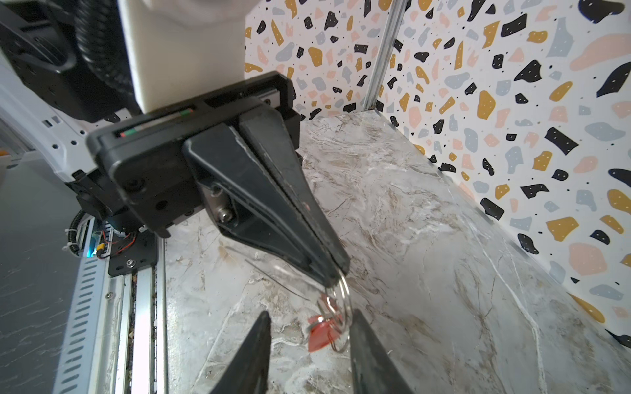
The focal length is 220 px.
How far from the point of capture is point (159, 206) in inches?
4.28

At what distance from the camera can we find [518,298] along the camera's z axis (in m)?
0.430

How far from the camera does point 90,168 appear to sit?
0.310 m

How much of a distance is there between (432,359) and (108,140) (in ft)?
1.517

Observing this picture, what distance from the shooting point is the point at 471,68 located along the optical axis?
21.52 inches

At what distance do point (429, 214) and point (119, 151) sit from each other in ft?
1.928

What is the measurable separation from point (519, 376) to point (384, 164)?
474 mm

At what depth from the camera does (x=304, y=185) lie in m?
0.096

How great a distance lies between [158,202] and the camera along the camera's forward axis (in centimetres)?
10.9

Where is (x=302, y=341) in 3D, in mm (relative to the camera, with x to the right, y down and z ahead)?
(-12, 216, 348)

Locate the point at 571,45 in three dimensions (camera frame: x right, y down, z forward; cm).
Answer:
(46.8, -25.2, 39.7)

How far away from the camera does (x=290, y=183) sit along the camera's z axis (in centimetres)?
9.4

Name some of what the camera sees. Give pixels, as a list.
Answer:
- keys (321, 333)

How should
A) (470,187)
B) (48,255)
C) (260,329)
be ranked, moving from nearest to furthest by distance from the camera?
(260,329)
(48,255)
(470,187)

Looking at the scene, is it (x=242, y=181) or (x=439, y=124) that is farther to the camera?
(x=439, y=124)

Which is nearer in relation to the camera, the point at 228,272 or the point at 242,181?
the point at 242,181

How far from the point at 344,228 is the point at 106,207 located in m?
0.420

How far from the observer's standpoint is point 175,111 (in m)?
0.099
